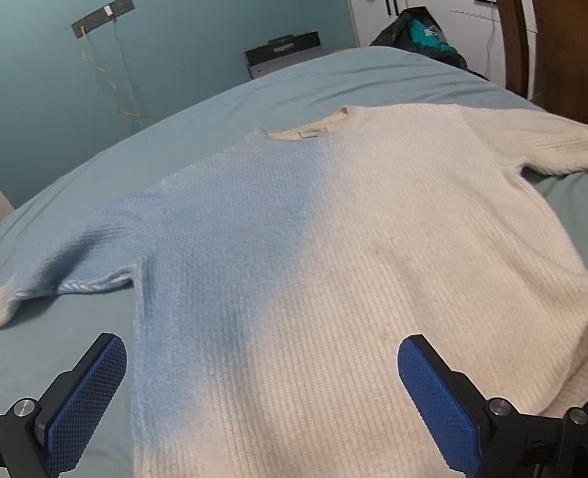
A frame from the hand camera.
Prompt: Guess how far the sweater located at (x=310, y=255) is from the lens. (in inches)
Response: 16.0

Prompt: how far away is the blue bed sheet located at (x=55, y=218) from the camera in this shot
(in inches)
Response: 26.4

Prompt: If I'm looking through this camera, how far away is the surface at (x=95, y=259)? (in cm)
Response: 48.9

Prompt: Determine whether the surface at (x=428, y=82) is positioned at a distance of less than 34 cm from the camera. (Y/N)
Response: N

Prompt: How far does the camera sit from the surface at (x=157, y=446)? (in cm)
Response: 26.2

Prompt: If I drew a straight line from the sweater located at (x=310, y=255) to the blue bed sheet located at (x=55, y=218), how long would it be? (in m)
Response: 0.674

